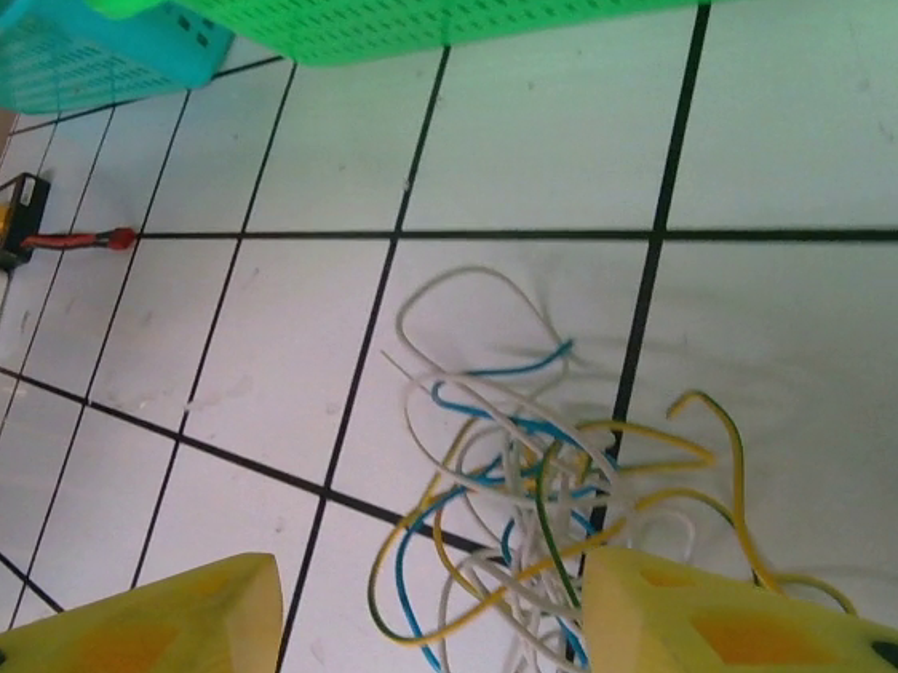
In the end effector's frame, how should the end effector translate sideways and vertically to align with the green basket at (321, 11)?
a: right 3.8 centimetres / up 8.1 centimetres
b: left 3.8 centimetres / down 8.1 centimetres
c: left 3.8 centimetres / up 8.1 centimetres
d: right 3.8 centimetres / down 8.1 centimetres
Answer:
c
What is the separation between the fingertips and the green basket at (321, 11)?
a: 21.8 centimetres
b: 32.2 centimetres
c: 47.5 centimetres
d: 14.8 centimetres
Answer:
a
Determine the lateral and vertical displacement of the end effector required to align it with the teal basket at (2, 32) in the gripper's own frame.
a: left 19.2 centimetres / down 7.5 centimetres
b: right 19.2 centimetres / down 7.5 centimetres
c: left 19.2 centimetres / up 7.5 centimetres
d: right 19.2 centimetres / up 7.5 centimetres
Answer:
c
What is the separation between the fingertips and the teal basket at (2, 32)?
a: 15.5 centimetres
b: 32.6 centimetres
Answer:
b
